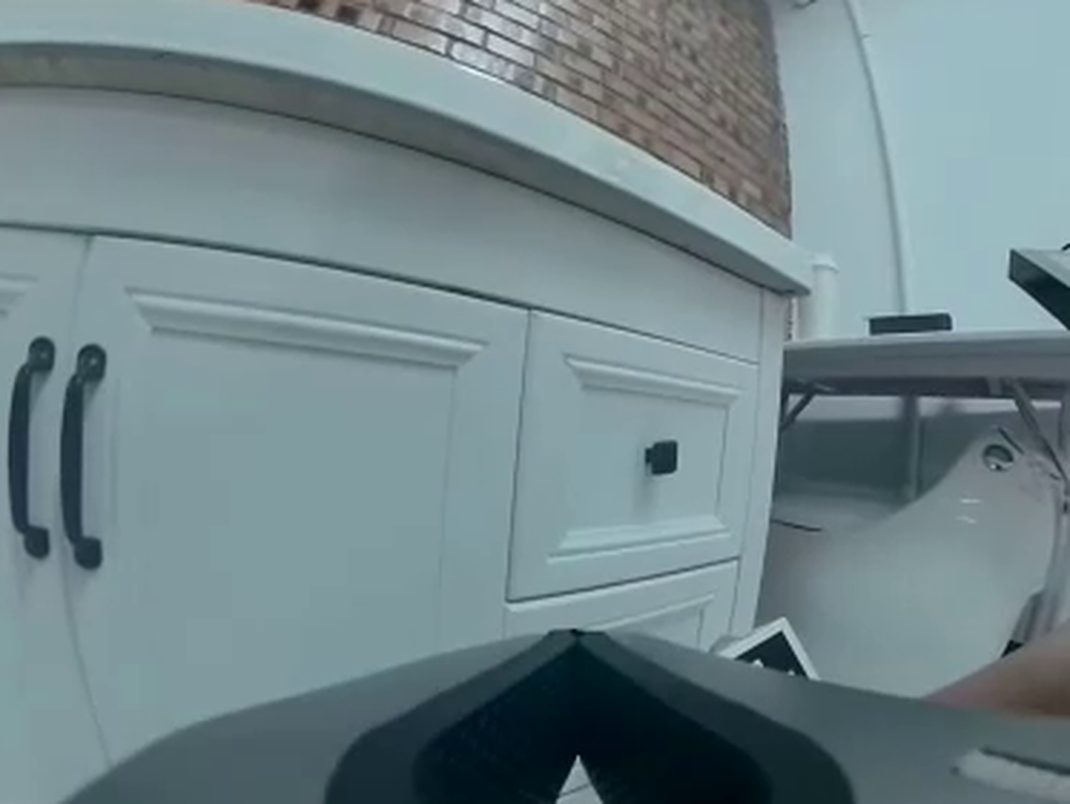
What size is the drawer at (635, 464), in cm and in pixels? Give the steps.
Real span: about 21.8 cm
Edges: (626, 582), (646, 339)
Span in the image = sqrt((646 - 626)^2 + (582 - 339)^2) = 244 px
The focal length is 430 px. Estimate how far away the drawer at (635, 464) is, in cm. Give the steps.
Distance from the camera = focal length * real span / span in the image = 430 * 21.8 / 244 = 38.4 cm
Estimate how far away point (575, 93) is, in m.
0.862
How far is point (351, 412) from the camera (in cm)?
25.0
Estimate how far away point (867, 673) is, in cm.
66.8
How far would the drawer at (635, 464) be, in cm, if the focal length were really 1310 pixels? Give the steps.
Distance from the camera = focal length * real span / span in the image = 1310 * 21.8 / 244 = 117.0 cm
